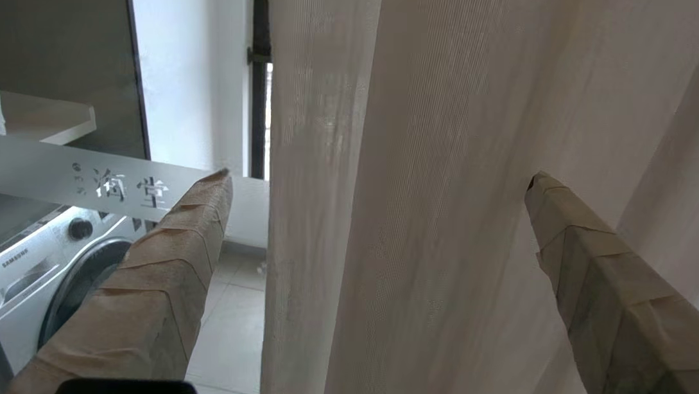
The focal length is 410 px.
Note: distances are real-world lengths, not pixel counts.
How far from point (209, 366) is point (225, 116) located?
1064mm

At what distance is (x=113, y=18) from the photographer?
3.907 feet

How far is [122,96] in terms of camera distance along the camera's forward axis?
50.62 inches

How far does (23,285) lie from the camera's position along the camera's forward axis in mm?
937

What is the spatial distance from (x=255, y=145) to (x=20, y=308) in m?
1.240

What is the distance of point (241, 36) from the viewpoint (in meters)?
1.745

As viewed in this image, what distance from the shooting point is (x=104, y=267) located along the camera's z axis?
1.150 meters

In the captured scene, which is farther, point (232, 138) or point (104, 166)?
point (232, 138)

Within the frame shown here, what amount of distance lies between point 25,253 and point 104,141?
1.647 ft

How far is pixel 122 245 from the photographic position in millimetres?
1242

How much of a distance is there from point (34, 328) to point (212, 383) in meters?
0.738

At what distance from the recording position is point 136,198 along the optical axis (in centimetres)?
44.9

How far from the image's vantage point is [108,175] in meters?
0.443

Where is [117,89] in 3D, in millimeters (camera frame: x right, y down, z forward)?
(-715, -331, 1273)

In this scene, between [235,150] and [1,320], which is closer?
[1,320]

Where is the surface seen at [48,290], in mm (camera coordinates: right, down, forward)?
(-741, 231, 1001)

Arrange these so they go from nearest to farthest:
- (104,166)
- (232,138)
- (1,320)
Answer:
(104,166) < (1,320) < (232,138)

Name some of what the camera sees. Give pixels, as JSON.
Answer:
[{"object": "curtains", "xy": [448, 164]}]
